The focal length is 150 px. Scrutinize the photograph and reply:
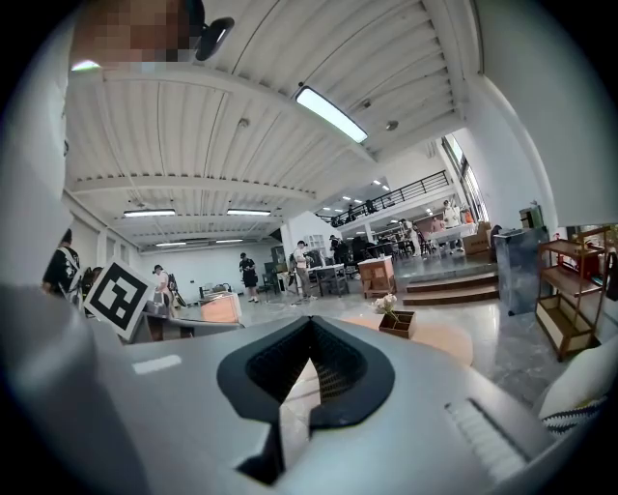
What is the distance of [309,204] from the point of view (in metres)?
4.061

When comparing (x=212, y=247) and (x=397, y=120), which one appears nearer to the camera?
(x=397, y=120)

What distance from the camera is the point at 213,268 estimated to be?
4.695m

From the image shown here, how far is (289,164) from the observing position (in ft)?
8.247

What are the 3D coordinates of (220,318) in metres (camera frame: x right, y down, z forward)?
(-1.242, 1.008, 1.698)

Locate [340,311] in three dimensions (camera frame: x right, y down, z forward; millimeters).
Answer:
(524, 1175, 2422)

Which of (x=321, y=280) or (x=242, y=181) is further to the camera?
(x=321, y=280)

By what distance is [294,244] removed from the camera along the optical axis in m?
4.767

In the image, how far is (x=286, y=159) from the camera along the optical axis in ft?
7.674

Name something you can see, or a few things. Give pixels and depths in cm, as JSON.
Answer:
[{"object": "planter", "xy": [395, 325], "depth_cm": 73.2}]

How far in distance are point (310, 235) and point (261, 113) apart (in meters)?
3.892

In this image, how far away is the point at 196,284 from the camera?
4400 mm

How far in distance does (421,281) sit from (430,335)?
2043 mm

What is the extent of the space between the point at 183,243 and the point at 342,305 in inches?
219.87

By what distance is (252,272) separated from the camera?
4169mm

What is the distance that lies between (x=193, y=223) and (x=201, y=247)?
121.8 centimetres

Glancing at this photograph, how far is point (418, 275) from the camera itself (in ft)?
7.688
